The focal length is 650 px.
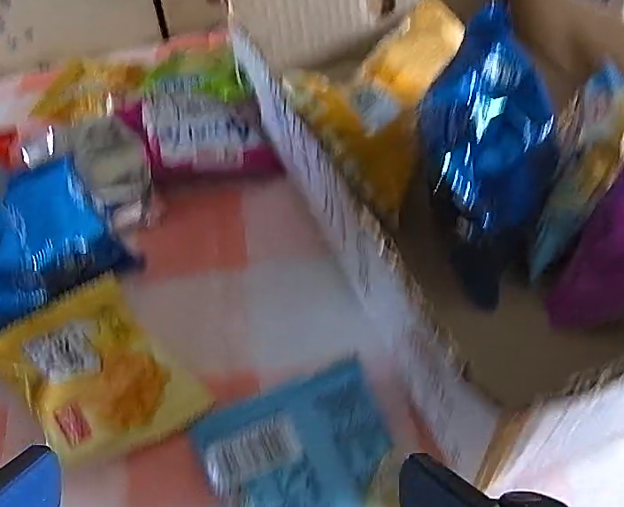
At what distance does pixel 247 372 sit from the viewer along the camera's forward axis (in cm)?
26.1

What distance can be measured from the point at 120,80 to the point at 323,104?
0.194 metres

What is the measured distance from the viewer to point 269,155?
0.340 m

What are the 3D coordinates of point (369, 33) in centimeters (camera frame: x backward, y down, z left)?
(-38.7, -13.4, -3.7)

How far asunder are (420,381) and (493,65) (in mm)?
120

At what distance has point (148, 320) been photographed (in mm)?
283

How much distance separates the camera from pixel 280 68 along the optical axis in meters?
0.377

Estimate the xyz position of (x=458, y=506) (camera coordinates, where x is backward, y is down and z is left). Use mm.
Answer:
(-100, 40, -25)

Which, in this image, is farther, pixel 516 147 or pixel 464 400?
pixel 516 147

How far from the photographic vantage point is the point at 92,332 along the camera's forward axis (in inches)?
10.20

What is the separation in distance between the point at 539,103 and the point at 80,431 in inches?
8.34

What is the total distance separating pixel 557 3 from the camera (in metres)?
0.358

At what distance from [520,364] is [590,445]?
1.69 inches

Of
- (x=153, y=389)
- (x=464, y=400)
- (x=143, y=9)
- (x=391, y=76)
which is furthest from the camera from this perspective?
(x=143, y=9)

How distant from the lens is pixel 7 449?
24.2 cm

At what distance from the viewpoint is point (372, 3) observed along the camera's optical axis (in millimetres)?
380

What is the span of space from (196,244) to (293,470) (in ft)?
0.434

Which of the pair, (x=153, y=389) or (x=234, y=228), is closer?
(x=153, y=389)

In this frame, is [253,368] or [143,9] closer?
[253,368]

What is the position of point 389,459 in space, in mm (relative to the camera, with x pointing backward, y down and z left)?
(-222, 71, -28)

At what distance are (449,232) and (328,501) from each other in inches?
4.25

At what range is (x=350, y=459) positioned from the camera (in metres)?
0.221

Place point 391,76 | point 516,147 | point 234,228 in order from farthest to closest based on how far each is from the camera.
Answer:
point 234,228 > point 391,76 > point 516,147
